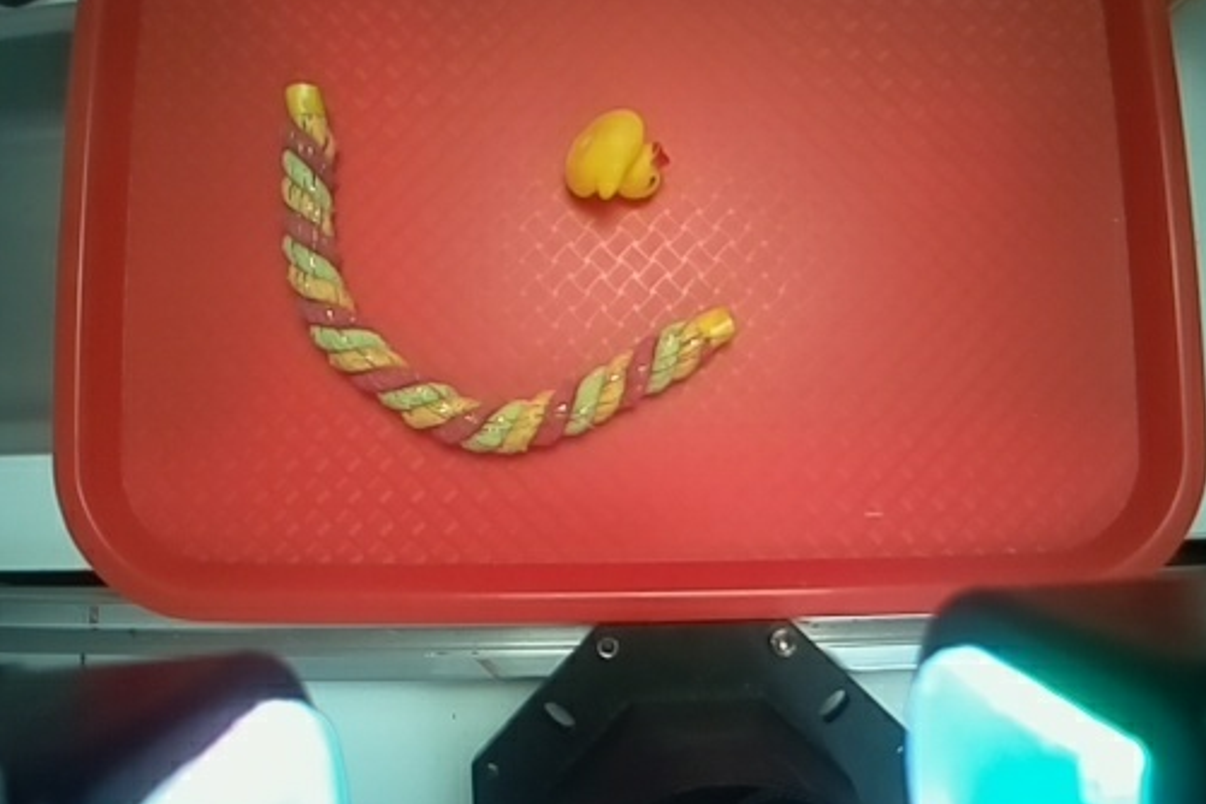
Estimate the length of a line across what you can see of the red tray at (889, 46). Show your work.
Real size ≈ 40.4 cm
Edge pixels: (66, 229), (1187, 229)
Size in the image = 1187 − 66 = 1121 px
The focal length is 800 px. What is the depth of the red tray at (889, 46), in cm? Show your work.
Depth = focal length × real size ÷ size in the image = 800 × 40.4 ÷ 1121 = 28.8 cm
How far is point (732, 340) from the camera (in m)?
0.28
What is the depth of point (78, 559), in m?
0.29
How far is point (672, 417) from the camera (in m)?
0.28
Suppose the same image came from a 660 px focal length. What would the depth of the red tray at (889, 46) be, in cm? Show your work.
Depth = focal length × real size ÷ size in the image = 660 × 40.4 ÷ 1121 = 23.8 cm
